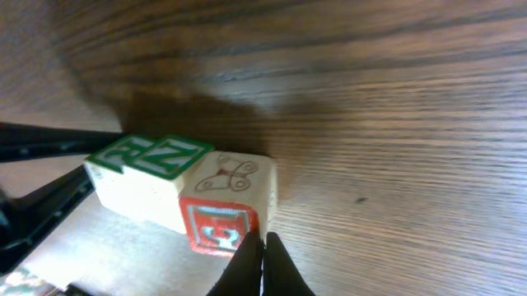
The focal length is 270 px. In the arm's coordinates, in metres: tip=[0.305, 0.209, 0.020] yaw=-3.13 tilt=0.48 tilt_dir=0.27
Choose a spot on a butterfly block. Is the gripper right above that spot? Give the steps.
Butterfly block: at (227, 196)
Where the gripper would land: (292, 194)
Offset right in the image ≈ -0.014 m
Offset up in the image ≈ 0.015 m
Image right, in the arm's axes = (cos(yaw), sin(yaw)) = (cos(-3.13), sin(-3.13)) = (-1.000, -0.012)
Image up, in the arm's axes = (-sin(yaw), cos(yaw)) = (0.012, -1.000)
Move = offset right × image right + offset up × image up = -0.014 × (-1.000, -0.012) + 0.015 × (0.012, -1.000) = (0.014, -0.015) m
New position = tip + move = (0.305, 0.209) + (0.014, -0.015) = (0.319, 0.194) m
Length of the move = √(0.014² + (-0.015)²) = 0.021 m
Lined up (within 0.02 m)? 0.021 ≥ 0.02, so no
